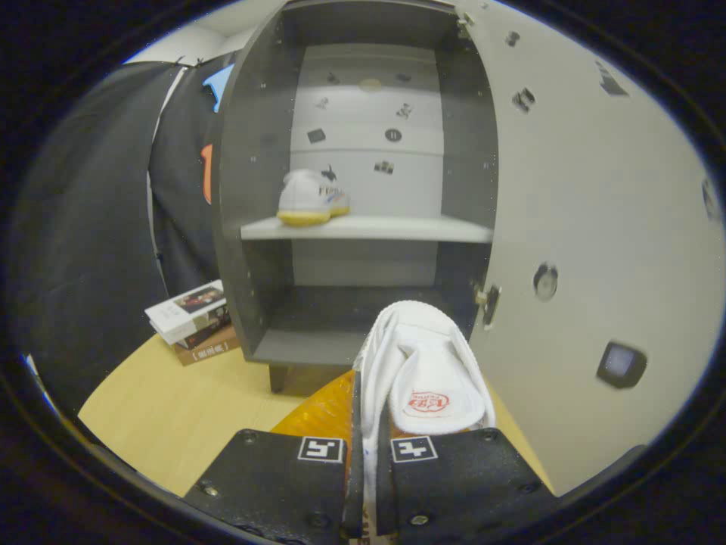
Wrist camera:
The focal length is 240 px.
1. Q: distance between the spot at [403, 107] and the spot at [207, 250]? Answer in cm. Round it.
84 centimetres
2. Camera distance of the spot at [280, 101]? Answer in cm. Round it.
34 centimetres
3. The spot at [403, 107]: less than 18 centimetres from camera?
no
